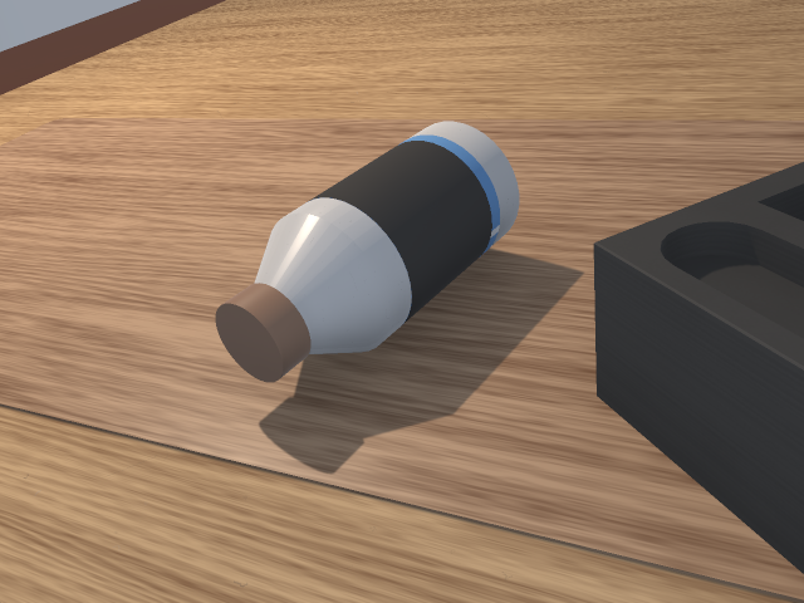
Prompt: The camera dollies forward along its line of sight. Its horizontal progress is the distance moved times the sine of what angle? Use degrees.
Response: 58

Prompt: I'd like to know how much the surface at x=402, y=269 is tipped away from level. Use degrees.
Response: 76

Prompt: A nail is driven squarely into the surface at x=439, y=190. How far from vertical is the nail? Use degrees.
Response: 46

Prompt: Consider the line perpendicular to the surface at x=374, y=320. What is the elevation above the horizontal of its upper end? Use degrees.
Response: 10

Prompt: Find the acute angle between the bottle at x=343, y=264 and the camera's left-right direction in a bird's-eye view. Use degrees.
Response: 53

